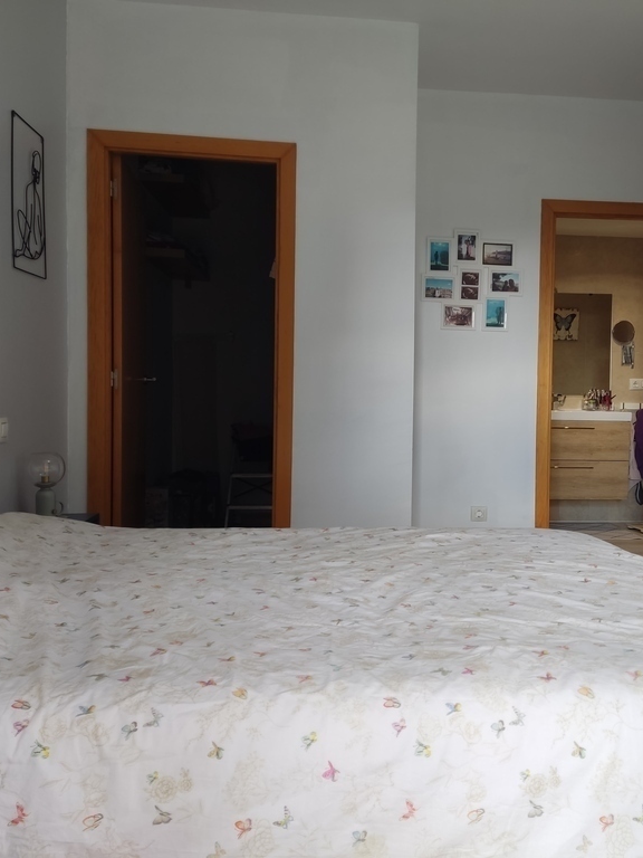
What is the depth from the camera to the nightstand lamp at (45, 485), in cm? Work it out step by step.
Opposite edges: (46, 452), (46, 516)
True size across the line of sight ≈ 21.8 cm
Size in the image = 516 − 452 = 64 px
Focal length ≈ 820 px
Distance from the camera = focal length × true size / size in the image = 820 × 21.8 / 64 = 279.3 cm
